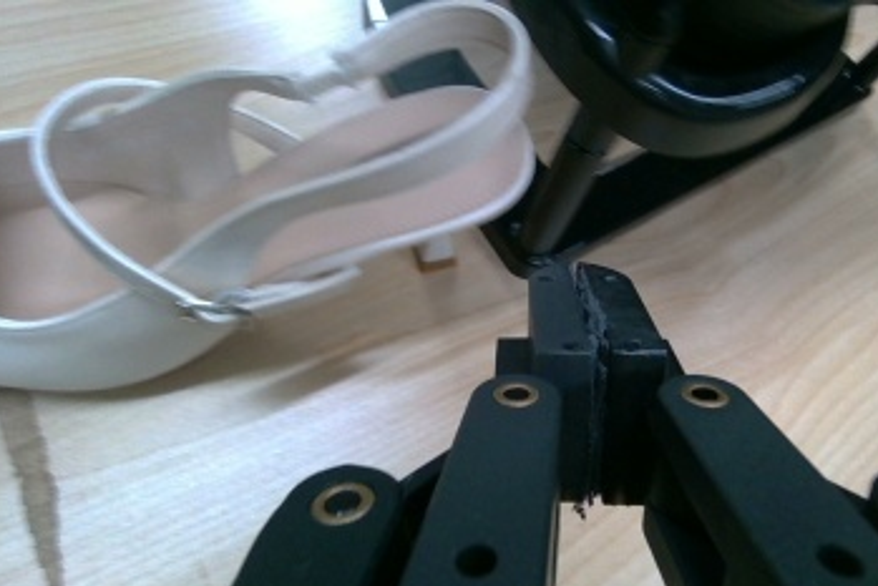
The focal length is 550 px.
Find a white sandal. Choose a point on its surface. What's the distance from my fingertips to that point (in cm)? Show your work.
Where the fingertips would meet: at (569, 311), depth ≈ 11.2 cm
White sandal: at (416, 169), depth ≈ 12.7 cm
Forward = object depth - fingertip depth = 12.7 - 11.2 = 1.5 cm
Right of the fingertips ≈ -3.4 cm
Down from the fingertips ≈ -3.3 cm
Total distance = √(forward² + right² + down²) = √(1.5² + (-3.4)² + (-3.3)²) = 5.0 cm
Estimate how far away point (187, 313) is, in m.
0.147
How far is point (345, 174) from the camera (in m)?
0.129
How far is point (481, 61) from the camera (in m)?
0.270
